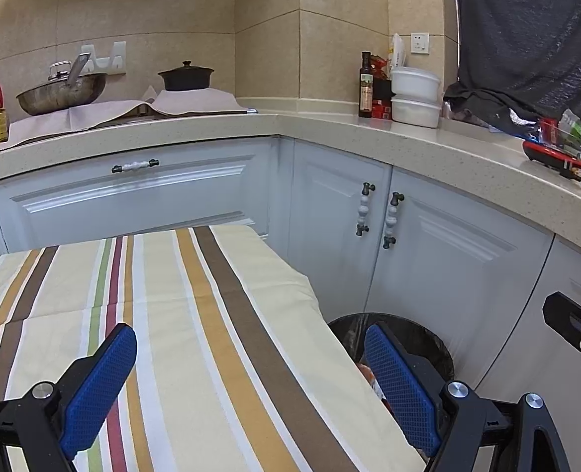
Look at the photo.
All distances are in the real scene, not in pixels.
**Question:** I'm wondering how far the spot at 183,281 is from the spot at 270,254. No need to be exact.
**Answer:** ~14cm

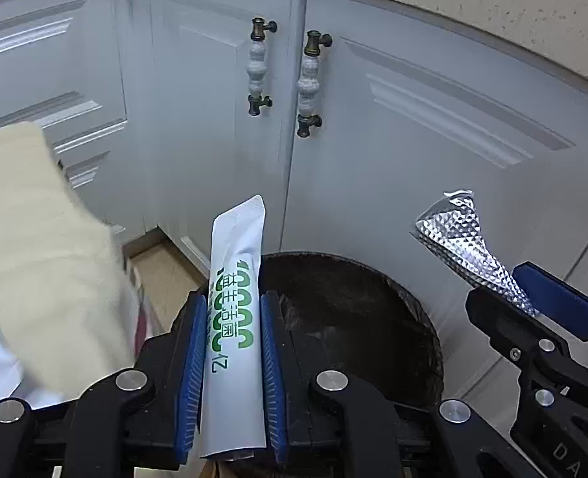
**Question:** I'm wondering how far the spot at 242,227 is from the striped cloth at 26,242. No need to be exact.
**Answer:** ~16cm

